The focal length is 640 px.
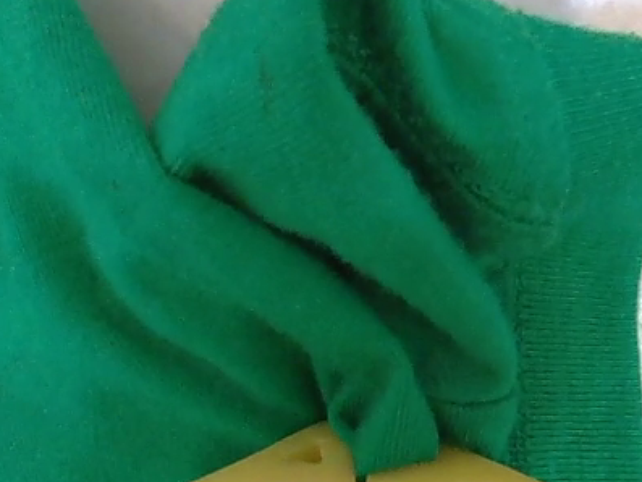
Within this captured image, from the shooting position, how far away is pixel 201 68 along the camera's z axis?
80 millimetres

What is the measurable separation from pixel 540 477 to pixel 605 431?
0.01 meters

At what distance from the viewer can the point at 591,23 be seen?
8.4 centimetres

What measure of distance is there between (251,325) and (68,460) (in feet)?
0.14

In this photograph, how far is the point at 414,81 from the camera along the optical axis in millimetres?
78

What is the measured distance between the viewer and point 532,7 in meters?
0.09

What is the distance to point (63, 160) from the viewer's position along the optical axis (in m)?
0.09

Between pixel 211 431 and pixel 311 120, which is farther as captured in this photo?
pixel 211 431

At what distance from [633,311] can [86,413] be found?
0.275ft

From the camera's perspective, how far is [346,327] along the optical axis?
8.2 centimetres

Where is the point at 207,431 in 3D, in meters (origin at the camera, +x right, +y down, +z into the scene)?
(-0.017, 0.028, 0.097)

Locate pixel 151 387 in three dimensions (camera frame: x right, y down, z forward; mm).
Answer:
(-25, 22, 97)

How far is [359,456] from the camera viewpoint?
0.08m

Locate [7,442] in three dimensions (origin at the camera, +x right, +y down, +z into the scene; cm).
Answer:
(-5.1, 3.3, 10.8)

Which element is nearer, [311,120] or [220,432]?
[311,120]

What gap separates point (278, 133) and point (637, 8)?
0.171ft

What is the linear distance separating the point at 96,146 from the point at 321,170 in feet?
0.11

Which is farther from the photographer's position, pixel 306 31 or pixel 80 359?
pixel 80 359

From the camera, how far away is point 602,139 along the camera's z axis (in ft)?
0.26

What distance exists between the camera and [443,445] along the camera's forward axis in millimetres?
82

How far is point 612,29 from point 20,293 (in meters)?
0.10
